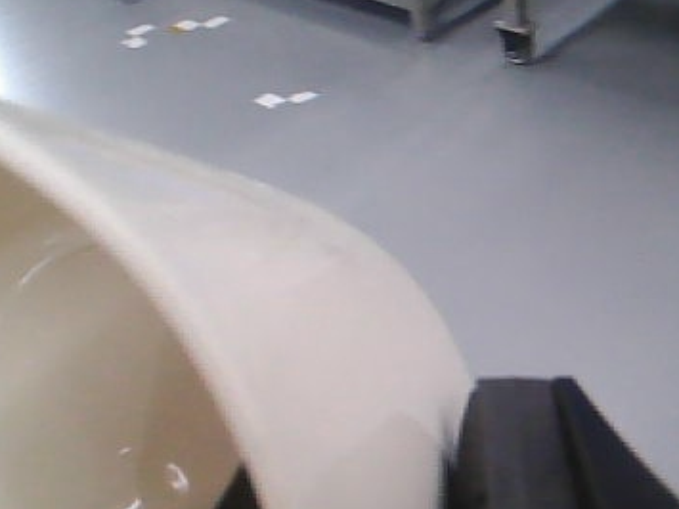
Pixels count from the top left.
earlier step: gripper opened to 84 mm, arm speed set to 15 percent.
> Quick one: depth of the surface at [662, 18]? Give it in m.
2.25 m.
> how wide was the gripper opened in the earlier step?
84 mm
> From where the camera stands, is the surface at [664, 184] or the surface at [142, 240] closer?
The surface at [142, 240].
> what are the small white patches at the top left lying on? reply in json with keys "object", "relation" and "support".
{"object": "small white patches", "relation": "on", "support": "grey floor"}
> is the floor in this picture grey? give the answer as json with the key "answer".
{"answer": "yes"}
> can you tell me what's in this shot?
a blurry close-up of a pale, curved, hollow object beside a dark gripper part, with a grey floor, some small white patches and metal legs behind.
